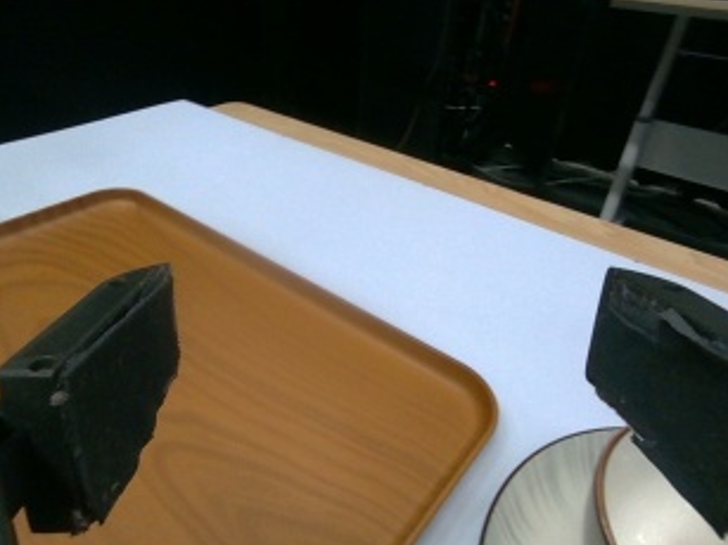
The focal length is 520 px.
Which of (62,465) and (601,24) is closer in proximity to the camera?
(62,465)

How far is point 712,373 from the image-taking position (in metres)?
0.070

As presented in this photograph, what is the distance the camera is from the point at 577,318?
361 millimetres

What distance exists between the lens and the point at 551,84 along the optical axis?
1976 mm

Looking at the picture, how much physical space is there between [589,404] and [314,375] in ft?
0.509

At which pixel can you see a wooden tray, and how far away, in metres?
(221, 351), 0.303 metres

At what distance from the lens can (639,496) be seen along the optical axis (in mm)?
215

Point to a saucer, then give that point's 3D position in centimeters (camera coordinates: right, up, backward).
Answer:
(541, 508), at (7.1, -9.5, -21.3)

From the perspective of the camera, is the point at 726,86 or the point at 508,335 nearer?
the point at 508,335

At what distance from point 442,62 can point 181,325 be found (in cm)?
147.8

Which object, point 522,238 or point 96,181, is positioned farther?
point 96,181

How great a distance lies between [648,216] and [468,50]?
2.958 feet

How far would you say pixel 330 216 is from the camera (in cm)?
45.8

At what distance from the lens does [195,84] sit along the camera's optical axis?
4.296ft

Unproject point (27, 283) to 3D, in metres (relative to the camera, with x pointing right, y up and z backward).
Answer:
(-0.234, -0.007, -0.342)

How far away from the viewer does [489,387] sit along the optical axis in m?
0.285

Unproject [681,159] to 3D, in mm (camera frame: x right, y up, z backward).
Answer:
(933, 332, -1570)

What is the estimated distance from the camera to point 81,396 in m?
0.063

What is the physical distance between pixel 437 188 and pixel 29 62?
864 mm
